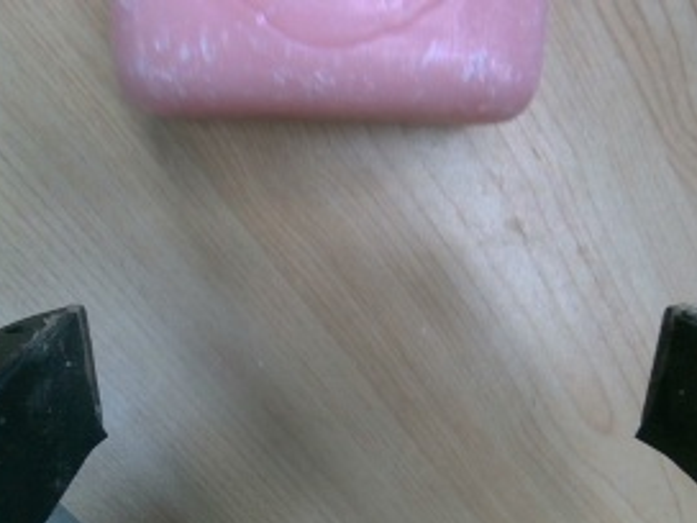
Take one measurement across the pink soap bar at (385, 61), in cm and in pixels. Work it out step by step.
True size ≈ 7.2 cm
Endpoints: (116, 61), (541, 61)
Apparent size = 541 − 116 = 425 px
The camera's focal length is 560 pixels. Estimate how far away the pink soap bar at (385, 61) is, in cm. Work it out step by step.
Depth = focal length × true size / apparent size = 560 × 7.2 / 425 = 9.5 cm
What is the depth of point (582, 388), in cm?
14.6
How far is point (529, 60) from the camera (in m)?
0.094
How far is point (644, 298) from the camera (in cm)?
14.2
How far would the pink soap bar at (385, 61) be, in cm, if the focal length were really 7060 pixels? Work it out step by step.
Depth = focal length × true size / apparent size = 7060 × 7.2 / 425 = 119.6 cm
